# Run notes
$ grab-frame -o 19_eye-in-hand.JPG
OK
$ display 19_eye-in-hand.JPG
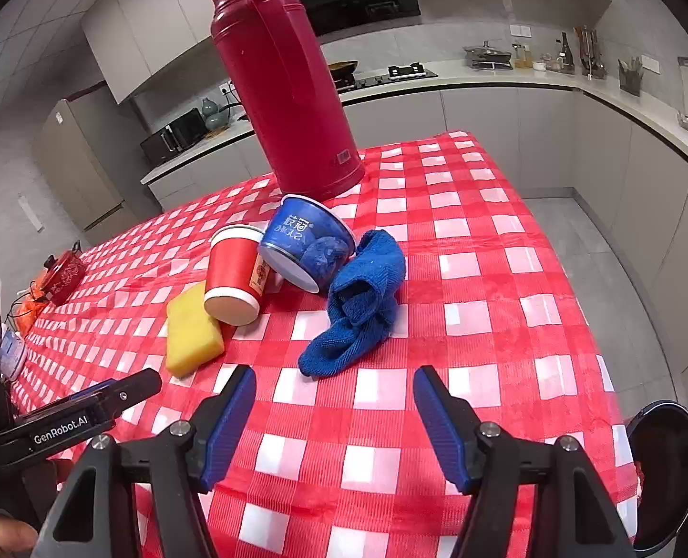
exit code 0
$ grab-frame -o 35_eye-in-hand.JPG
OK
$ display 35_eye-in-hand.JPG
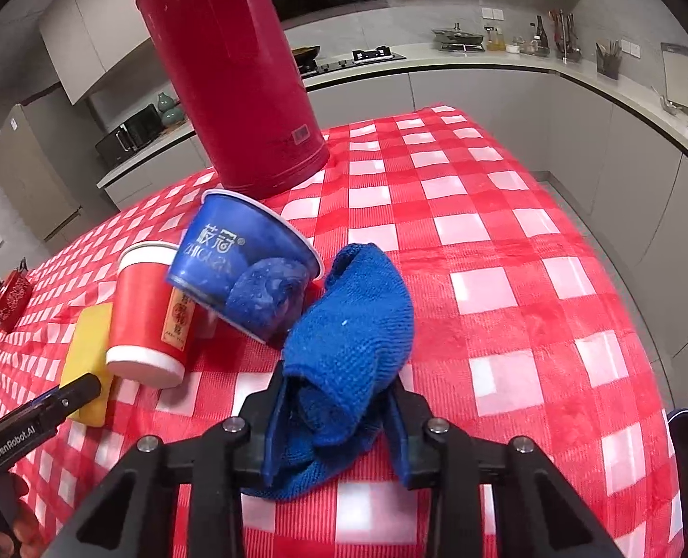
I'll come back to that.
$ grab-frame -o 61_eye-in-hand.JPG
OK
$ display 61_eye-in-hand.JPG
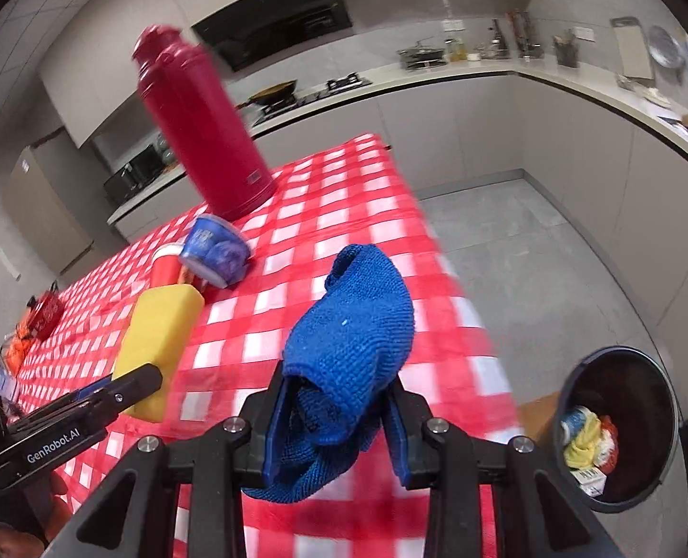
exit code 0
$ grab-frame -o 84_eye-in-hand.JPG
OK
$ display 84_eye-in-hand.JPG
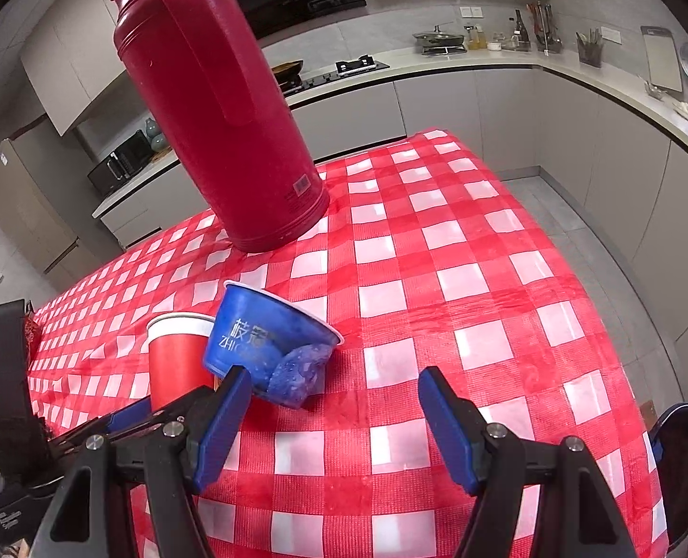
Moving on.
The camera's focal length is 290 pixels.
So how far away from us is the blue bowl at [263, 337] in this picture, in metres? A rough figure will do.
0.14
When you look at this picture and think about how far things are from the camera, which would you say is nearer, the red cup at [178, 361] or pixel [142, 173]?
red cup at [178, 361]
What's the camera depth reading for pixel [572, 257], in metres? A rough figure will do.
1.12
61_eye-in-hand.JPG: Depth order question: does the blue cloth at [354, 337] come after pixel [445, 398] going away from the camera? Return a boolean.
false
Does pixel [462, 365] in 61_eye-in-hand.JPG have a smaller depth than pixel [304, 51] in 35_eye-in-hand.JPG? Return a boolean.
true
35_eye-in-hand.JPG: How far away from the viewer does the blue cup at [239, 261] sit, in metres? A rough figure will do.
0.13
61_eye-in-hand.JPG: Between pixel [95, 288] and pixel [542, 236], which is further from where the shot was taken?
pixel [542, 236]
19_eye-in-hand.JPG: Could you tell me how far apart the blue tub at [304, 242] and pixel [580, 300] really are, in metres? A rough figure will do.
1.40
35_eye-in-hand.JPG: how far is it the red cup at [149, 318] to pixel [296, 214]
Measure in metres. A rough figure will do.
0.15
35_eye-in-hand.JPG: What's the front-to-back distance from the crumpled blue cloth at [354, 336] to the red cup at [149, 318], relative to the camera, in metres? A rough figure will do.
0.05
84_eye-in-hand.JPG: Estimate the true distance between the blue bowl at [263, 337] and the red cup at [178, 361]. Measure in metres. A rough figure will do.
0.08
